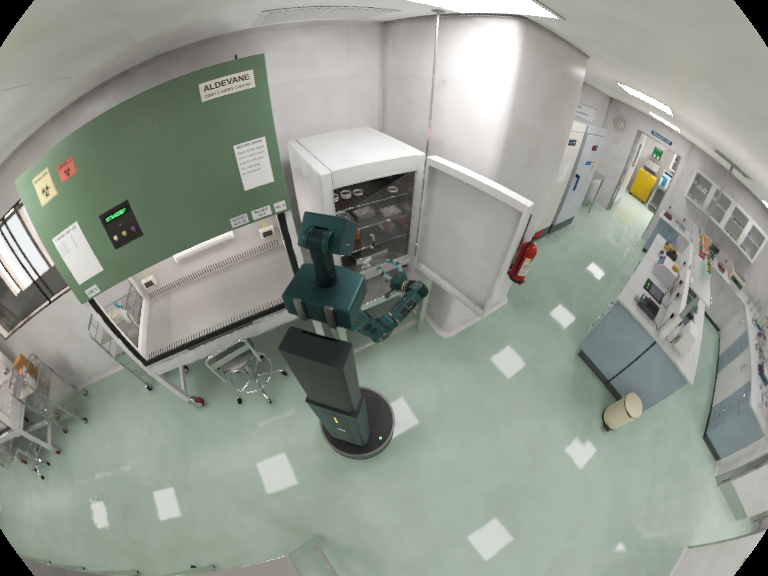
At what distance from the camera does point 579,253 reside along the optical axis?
346.6cm

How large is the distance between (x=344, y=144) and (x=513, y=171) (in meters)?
1.03

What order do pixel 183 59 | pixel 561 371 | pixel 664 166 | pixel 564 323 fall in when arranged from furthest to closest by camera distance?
pixel 664 166 → pixel 564 323 → pixel 561 371 → pixel 183 59

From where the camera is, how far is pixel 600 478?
143.6 cm

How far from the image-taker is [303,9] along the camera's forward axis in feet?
2.69

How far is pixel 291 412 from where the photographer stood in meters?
1.98

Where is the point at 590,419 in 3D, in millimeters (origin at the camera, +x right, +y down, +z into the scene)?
(1938, 1234, 1837)

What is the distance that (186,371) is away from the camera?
2.10 meters

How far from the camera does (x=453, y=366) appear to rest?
229.7cm

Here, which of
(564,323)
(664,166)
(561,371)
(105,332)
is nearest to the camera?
(105,332)

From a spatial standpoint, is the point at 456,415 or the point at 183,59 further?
the point at 456,415

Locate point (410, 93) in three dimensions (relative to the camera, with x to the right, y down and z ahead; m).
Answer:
(0.187, -1.372, 1.583)

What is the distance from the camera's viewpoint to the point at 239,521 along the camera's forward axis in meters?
1.30

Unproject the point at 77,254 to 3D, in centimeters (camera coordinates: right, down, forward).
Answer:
(-152.1, -16.6, 72.4)

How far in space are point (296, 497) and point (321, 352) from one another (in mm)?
1626

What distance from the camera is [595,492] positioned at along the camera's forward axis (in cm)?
136.0

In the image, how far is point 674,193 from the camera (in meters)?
2.93

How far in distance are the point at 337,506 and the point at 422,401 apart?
1079mm

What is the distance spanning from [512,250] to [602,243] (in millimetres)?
4120

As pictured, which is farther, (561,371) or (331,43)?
(561,371)

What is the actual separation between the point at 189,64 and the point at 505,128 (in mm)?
1959

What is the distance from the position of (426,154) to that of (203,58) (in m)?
1.65

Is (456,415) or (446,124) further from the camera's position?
(456,415)
